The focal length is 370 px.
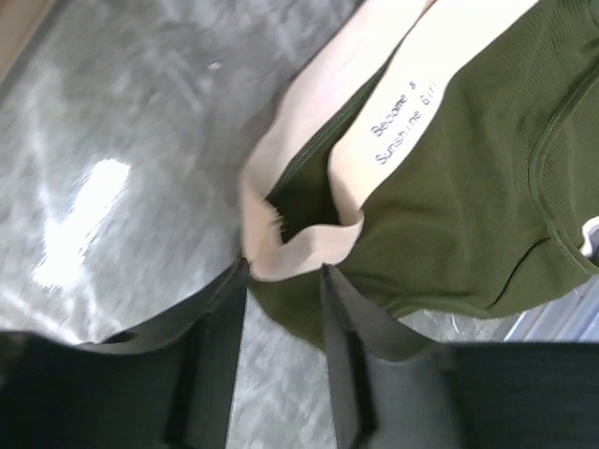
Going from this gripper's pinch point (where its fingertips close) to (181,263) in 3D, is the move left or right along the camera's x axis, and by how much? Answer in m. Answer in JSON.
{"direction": "left", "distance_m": 0.055}

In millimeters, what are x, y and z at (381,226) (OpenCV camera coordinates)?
(46, 0, 203)

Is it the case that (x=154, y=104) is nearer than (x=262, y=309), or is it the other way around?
(x=154, y=104)

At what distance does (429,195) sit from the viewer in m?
0.210

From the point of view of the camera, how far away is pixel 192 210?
0.186 metres

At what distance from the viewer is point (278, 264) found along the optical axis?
0.574ft

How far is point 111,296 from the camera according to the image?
18.5 cm

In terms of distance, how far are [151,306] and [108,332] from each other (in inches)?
1.00

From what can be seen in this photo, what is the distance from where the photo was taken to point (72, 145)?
0.540 ft

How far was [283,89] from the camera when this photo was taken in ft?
0.604

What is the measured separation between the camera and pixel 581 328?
288mm

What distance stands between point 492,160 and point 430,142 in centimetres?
4.5

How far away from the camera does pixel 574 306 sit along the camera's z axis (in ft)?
0.917

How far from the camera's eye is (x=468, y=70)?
202mm

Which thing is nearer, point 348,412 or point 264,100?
point 348,412

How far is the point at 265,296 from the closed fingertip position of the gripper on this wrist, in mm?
56

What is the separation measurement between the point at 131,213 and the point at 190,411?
127mm

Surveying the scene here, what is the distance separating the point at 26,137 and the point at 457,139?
0.217m

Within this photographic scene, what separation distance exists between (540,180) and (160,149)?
0.228 m

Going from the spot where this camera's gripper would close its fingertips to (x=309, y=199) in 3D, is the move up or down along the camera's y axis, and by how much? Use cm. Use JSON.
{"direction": "up", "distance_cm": 3.2}

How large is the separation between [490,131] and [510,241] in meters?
0.070

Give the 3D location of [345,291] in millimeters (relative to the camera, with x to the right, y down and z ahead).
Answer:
(14, 19, 109)

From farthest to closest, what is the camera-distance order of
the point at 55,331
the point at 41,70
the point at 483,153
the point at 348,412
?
the point at 483,153 > the point at 55,331 > the point at 41,70 > the point at 348,412

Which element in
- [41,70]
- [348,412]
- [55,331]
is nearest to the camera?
[348,412]

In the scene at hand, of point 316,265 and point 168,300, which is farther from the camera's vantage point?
point 168,300

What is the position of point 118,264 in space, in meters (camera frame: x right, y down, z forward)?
(-0.090, 0.019, 0.182)

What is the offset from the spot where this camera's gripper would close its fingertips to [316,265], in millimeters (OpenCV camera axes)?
(15, 0, 23)
